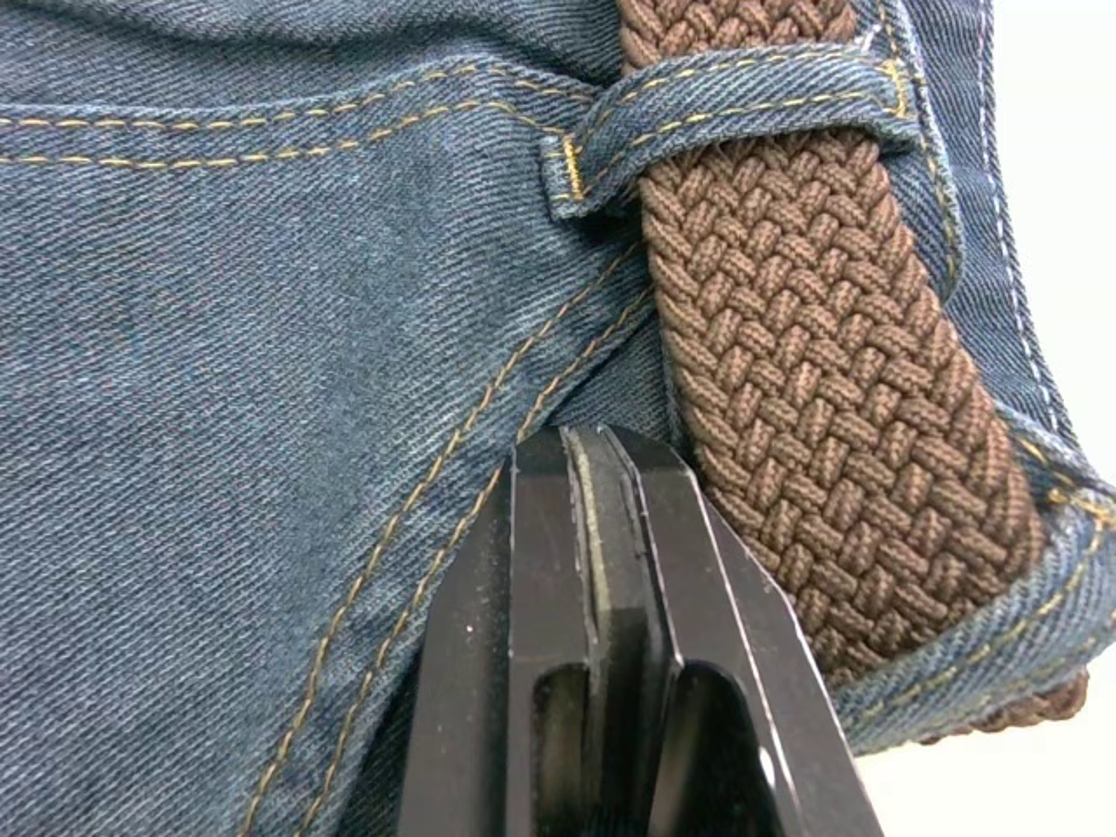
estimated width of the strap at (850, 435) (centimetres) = 3.3
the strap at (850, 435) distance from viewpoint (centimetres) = 7.9
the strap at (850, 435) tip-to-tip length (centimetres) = 6.2
